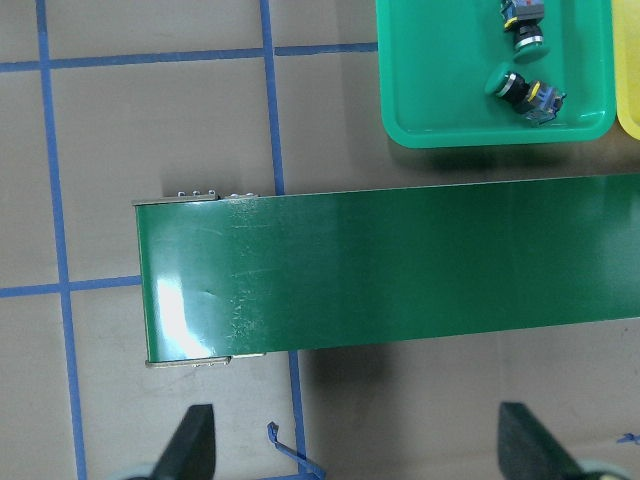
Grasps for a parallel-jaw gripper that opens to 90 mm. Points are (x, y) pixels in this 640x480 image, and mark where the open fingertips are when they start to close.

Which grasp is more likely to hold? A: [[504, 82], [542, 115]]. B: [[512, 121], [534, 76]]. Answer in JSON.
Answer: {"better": "B", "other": "too_narrow"}

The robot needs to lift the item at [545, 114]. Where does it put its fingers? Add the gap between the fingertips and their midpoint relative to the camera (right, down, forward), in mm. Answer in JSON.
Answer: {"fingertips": [[509, 116], [530, 77]], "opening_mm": 52, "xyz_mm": [222, -161, 523]}

